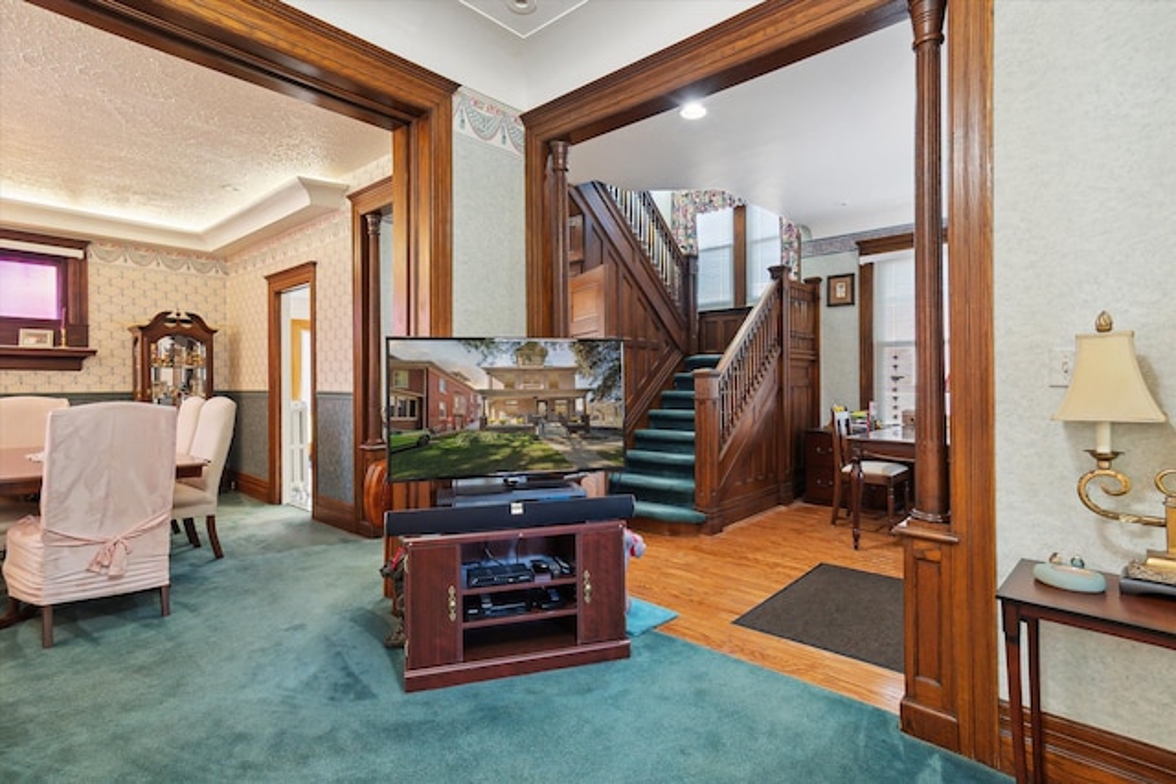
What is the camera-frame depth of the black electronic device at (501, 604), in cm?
236.3
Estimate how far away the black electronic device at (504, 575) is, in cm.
233.2
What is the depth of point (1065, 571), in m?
1.48
